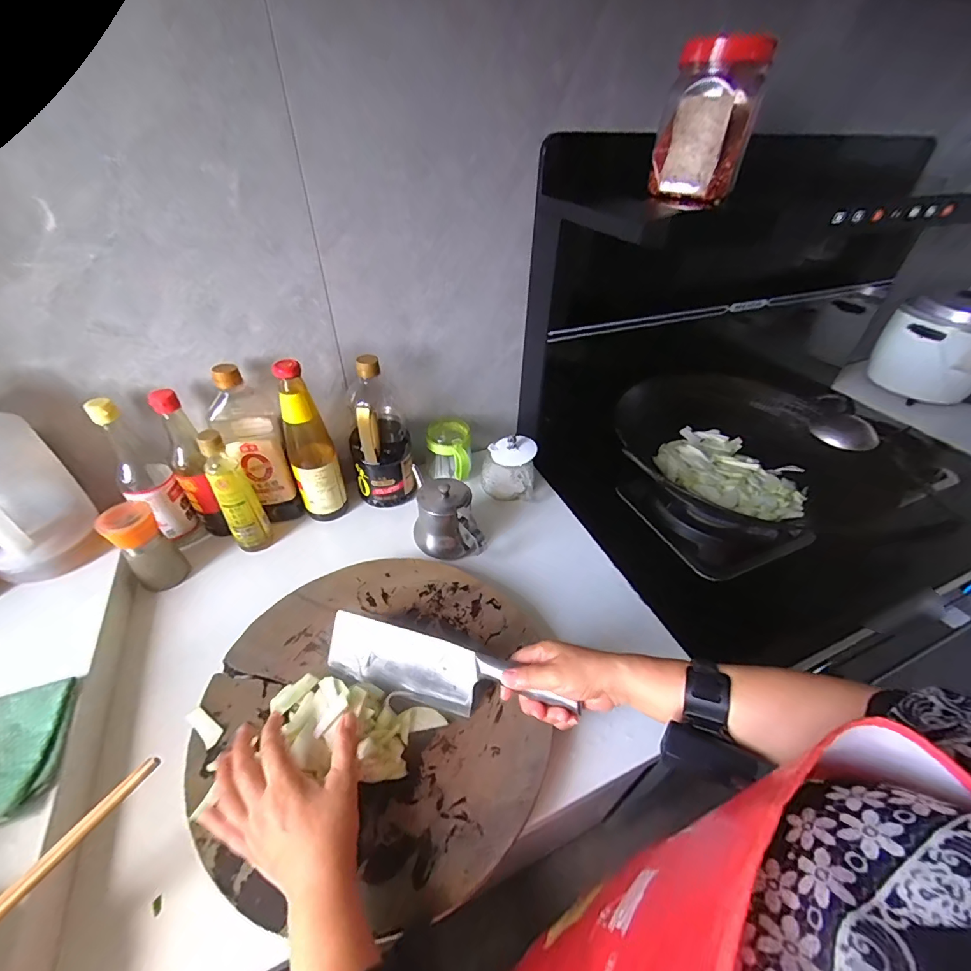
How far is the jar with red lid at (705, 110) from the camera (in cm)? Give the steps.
Edge pixels: (734, 33), (681, 206)
True size ~ 21.5 cm
Size in the image = sqrt((734 - 681)**2 + (206 - 33)**2) = 181 px
Focal length ~ 430 px
Distance from the camera = focal length * true size / size in the image = 430 * 21.5 / 181 = 51.1 cm
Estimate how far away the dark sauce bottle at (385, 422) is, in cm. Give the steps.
Edge pixels: (363, 354), (392, 507)
True size ~ 26.1 cm
Size in the image = sqrt((392 - 363)**2 + (507 - 354)**2) = 156 px
Distance from the camera = focal length * true size / size in the image = 430 * 26.1 / 156 = 71.9 cm
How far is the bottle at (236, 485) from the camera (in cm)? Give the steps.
Edge pixels: (205, 429), (260, 551)
True size ~ 19.7 cm
Size in the image = sqrt((260 - 205)**2 + (551 - 429)**2) = 134 px
Distance from the camera = focal length * true size / size in the image = 430 * 19.7 / 134 = 63.2 cm
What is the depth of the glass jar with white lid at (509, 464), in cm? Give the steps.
Edge pixels: (510, 435), (510, 501)
True size ~ 11.9 cm
Size in the image = 501 - 435 = 66 px
Distance from the camera = focal length * true size / size in the image = 430 * 11.9 / 66 = 77.5 cm
